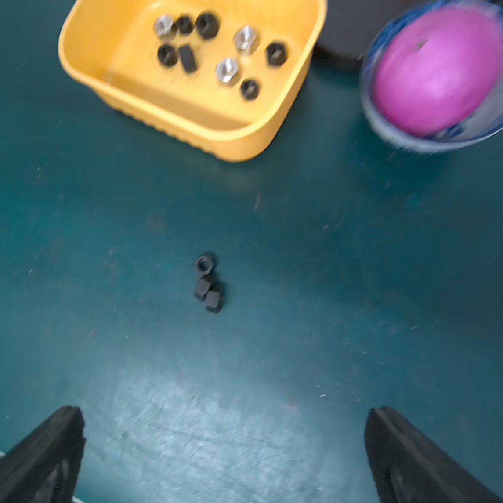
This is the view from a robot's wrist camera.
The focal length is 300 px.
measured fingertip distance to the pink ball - 26.4 cm
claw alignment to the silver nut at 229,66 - 1.1 cm to the right, 11.9 cm up
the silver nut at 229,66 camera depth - 32.6 cm
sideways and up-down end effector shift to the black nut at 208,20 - 1.3 cm to the left, 16.4 cm up
